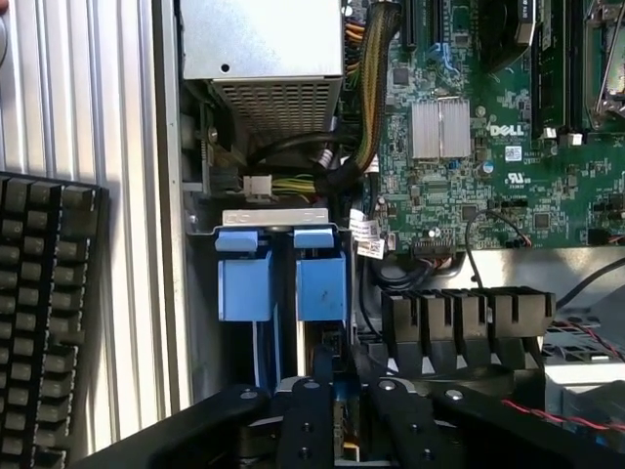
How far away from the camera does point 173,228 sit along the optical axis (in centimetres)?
14.9

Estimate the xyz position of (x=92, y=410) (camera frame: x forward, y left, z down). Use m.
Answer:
(0.324, 0.188, 0.147)

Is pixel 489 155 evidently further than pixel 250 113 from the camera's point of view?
Yes

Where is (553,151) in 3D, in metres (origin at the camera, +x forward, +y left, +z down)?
(0.294, -0.186, -0.067)

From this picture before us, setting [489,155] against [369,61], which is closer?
[369,61]

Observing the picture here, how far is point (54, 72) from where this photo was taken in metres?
0.311

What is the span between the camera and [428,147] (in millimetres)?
290

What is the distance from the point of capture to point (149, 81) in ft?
1.032

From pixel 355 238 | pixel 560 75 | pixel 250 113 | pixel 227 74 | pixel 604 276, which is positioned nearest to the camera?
pixel 227 74

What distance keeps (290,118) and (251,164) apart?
0.040m

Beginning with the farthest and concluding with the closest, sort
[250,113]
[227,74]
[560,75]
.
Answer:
[560,75]
[250,113]
[227,74]

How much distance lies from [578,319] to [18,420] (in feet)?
1.451

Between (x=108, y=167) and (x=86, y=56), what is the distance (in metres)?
0.092

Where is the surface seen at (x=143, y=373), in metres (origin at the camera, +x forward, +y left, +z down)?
(0.328, 0.145, 0.116)

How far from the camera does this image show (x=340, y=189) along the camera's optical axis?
0.237 meters

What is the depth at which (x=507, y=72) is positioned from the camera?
296mm

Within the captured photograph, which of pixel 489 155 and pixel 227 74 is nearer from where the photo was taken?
pixel 227 74

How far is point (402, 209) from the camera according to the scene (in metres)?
0.300

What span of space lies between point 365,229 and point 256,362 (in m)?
0.102

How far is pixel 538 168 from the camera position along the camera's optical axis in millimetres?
299

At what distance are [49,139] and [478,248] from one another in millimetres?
359

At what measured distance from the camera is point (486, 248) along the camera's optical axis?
0.302 meters

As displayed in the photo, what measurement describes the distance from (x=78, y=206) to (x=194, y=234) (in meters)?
0.179
